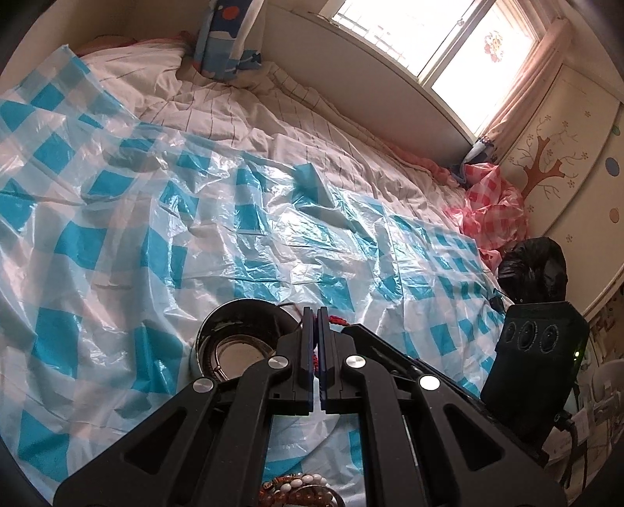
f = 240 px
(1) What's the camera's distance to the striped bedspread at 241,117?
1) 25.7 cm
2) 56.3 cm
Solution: 2) 56.3 cm
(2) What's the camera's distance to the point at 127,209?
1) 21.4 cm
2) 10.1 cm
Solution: 1) 21.4 cm
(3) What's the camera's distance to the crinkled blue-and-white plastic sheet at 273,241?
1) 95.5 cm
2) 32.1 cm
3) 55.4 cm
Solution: 2) 32.1 cm
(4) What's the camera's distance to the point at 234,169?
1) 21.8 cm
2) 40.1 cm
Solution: 2) 40.1 cm
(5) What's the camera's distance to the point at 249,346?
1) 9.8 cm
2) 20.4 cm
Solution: 2) 20.4 cm
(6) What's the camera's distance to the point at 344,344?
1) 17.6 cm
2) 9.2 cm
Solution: 2) 9.2 cm
